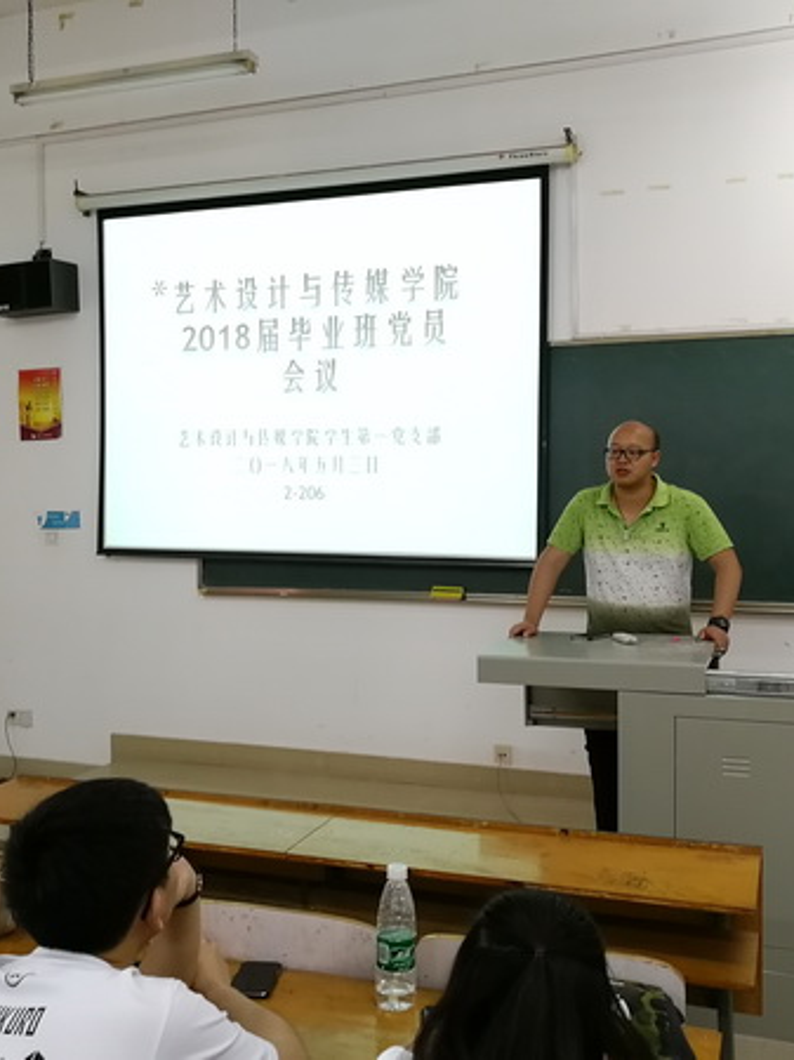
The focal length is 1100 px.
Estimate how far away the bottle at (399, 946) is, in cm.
180.3
